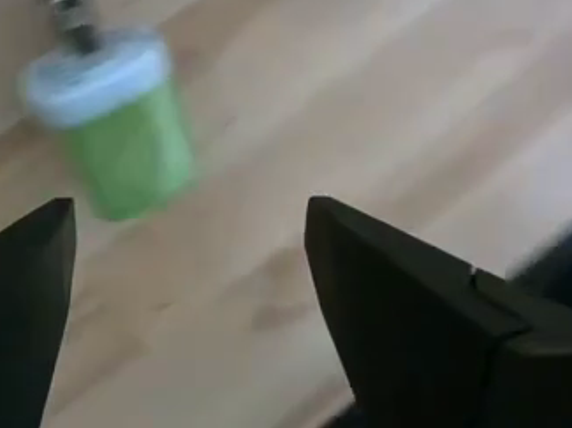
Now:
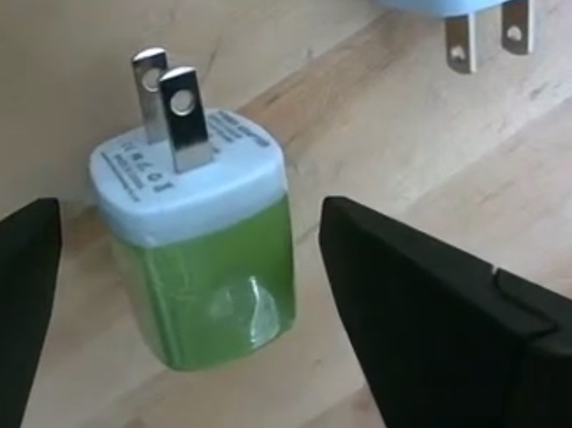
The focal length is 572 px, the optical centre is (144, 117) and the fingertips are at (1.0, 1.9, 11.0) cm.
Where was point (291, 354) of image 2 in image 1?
[200, 213]
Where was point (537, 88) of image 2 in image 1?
[392, 7]
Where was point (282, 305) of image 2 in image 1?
[175, 164]
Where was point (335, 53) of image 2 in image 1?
out of view
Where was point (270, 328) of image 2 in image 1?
[170, 182]
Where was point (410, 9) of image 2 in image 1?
out of view
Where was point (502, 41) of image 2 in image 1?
out of view
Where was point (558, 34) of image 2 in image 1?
out of view
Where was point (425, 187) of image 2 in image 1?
[311, 90]
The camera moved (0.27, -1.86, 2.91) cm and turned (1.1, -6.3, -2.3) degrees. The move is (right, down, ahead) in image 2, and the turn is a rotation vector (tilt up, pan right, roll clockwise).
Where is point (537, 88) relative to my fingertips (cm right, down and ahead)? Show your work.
In image 1: (392, 7)
Lens distortion: small
Without the rotation = (392, 7) rotated by (-1.1, 6.3, 2.3) degrees = (474, 24)
Disparity in y = 24 − 88 = -64 px
Pixels from centre = 24 − 117 = -93 px
Depth = (focal length × move down − pixels from centre × move ahead) ÷ disparity = (572 × (-1.86) − (-93) × 2.91) ÷ (-64) = (-1063.92 − (-270.63)) ÷ (-64) = -793.29 ÷ (-64) = 12.4 cm
Right of the camera ≈ 8.7 cm
Down from the camera ≈ -0.6 cm
Offset = (right, down, depth) − fingertips = (8.7, -0.6, 12.4) − (1.0, 1.9, 11.0) = (7.7, -2.5, 1.4) cm
Is that point where the fingertips would close? no
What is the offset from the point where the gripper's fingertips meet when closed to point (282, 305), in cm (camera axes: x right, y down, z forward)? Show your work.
In image 1: (175, 164)
Lens distortion: small
Without the rotation = (175, 164) rotated by (-1.1, 6.3, 2.3) degrees = (237, 178)
Disparity in y = 178 − 305 = -127 px
Pixels from centre = 178 − 117 = 61 px
Depth = (focal length × move down − pixels from centre × move ahead) ÷ disparity = (572 × (-1.86) − 61 × 2.91) ÷ (-127) = (-1063.92 − 177.51) ÷ (-127) = -1241.43 ÷ (-127) = 9.8 cm
Right of the camera = (x − centre x) × depth ÷ focal length = (282 − 144) × 9.8 ÷ 572 = 2.4 cm
Down from the camera = (y − centre y) × depth ÷ focal length = (305 − 117) × 9.8 ÷ 572 = 3.2 cm
Offset = (right, down, depth) − fingertips = (2.4, 3.2, 9.8) − (1.0, 1.9, 11.0) = (1.4, 1.3, -1.2) cm
Is that point where the fingertips would close? yes
